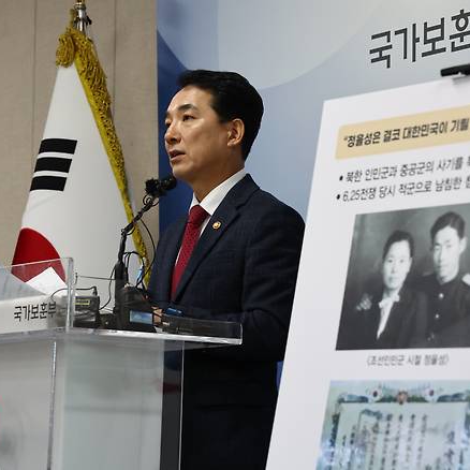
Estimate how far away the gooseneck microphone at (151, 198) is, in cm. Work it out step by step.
Edge pixels: (151, 178), (128, 330)
Real span parallel to the image plane ≈ 33.0 cm
Apparent span = √((151 - 128)² + (330 - 178)²) = 154 px
Focal length ≈ 1100 px
Depth = focal length · real span / apparent span = 1100 · 33.0 / 154 = 235.7 cm
